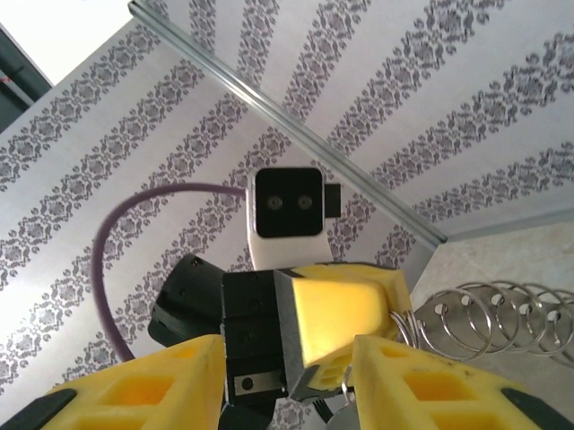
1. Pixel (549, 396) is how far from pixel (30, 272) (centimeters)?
As the crow flies, pixel (30, 272) to pixel (549, 396) is 88.4 centimeters.
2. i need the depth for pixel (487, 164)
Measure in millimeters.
From the viewpoint of this photo, pixel (487, 164) is 607 millimeters away.
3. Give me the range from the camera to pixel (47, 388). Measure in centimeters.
Pixel (47, 388) has a depth from the camera of 68.6 centimeters.
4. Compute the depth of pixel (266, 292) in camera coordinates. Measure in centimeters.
From where the picture was taken, pixel (266, 292) is about 19.1 centimeters away.
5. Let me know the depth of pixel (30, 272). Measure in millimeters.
Pixel (30, 272) lies at roughly 713 millimeters from the camera.
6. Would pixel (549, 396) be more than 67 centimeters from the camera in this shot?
no
